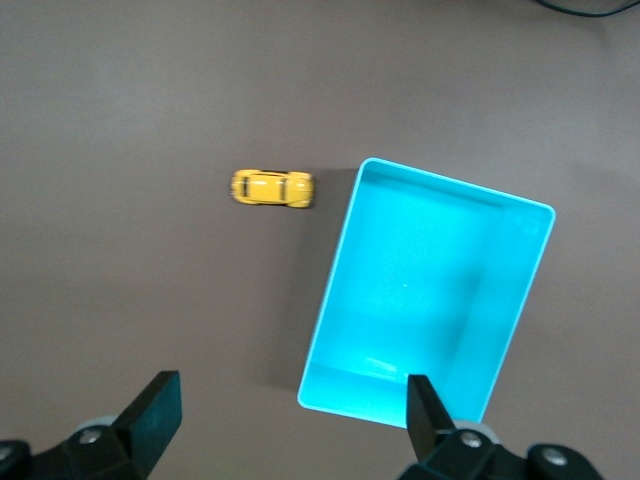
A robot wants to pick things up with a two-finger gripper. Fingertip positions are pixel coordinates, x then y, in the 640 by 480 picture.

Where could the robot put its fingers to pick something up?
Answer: [[273, 164], [273, 210]]

